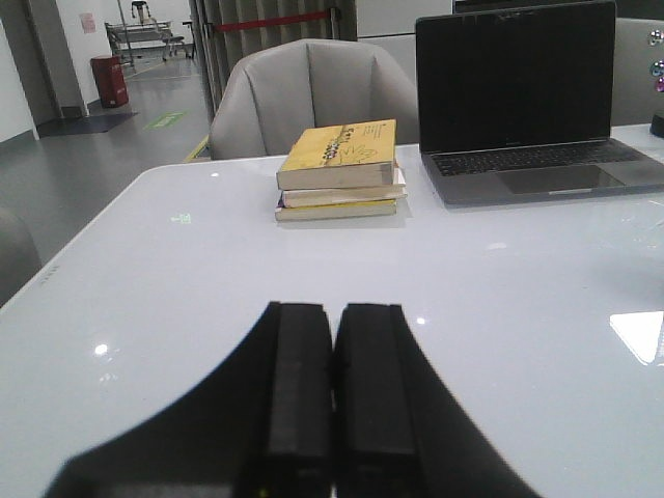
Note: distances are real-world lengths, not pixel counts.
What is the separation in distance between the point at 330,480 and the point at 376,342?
0.03 m

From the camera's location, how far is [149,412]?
0.36m

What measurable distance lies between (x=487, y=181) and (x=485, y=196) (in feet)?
0.19

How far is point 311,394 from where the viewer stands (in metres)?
0.09

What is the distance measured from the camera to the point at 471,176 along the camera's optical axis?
708 millimetres

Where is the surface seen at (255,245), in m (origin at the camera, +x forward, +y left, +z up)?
(0.591, 0.090, -0.023)

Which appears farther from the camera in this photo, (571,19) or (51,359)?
(571,19)

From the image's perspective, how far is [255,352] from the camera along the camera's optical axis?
9.7 centimetres

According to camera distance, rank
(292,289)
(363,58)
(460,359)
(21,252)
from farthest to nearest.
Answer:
1. (363,58)
2. (21,252)
3. (292,289)
4. (460,359)

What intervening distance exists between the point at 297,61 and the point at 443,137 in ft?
1.64

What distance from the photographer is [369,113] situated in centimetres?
117.4

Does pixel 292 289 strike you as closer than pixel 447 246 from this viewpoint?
Yes

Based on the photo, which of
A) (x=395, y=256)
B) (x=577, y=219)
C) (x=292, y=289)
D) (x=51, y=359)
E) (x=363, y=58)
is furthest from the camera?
(x=363, y=58)

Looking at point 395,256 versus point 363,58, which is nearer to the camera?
point 395,256

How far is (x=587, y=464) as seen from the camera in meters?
0.29

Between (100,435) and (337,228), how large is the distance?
34.3cm

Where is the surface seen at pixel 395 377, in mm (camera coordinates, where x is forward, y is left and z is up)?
(88, -11, -26)

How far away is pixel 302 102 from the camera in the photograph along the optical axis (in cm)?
117.9

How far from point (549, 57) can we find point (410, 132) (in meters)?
0.37

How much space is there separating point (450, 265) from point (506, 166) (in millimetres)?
289

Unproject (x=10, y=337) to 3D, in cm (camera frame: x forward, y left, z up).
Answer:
(45.9, 28.8, -10.0)

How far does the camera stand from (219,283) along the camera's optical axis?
0.52 m

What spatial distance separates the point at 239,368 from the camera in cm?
9.0
